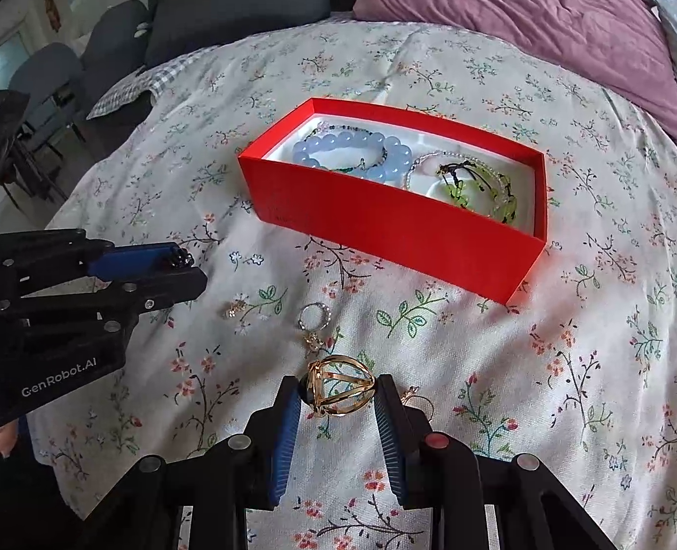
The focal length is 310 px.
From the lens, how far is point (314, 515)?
109mm

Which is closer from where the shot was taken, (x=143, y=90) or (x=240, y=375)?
(x=240, y=375)

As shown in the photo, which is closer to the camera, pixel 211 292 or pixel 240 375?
pixel 240 375

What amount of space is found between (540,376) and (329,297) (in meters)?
0.128

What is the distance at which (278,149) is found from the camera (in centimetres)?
19.8

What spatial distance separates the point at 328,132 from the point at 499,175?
123mm

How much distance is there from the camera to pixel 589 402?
0.390ft

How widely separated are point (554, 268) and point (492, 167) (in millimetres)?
79

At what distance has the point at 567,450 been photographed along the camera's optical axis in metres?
0.106

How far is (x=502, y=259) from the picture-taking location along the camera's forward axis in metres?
0.138

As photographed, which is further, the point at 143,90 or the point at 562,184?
the point at 143,90

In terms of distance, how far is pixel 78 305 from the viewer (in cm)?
8.5

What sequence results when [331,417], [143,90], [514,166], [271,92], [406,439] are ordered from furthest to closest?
[143,90] > [271,92] > [514,166] > [331,417] > [406,439]

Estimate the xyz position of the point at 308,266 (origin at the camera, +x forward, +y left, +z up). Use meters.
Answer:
(0.189, 0.019, 0.006)

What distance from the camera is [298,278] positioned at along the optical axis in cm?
18.5

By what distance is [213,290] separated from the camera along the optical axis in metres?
0.187

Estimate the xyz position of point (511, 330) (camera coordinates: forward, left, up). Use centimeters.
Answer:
(15.1, -9.8, -2.9)

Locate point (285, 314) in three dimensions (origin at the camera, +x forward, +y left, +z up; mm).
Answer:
(174, 31, -23)

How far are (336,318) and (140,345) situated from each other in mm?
130

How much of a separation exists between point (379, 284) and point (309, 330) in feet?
0.156

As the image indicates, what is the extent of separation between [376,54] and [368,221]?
1.070 feet

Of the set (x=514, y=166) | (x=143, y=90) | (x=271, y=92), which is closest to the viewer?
(x=514, y=166)

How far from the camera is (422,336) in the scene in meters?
0.161
